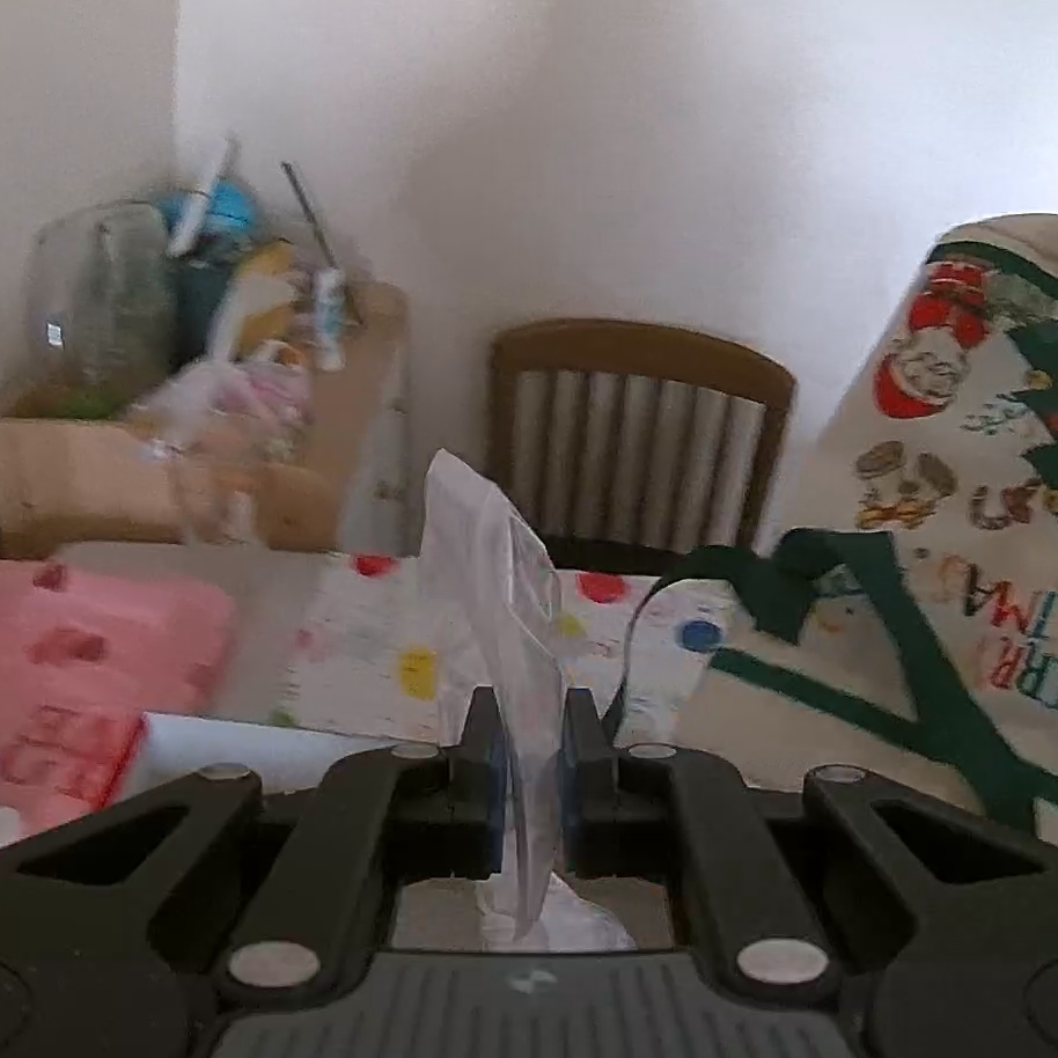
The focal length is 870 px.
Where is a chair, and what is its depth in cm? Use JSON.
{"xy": [638, 438], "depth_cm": 129.5}
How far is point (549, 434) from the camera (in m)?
1.30
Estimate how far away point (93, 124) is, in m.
0.82
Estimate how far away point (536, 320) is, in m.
1.25
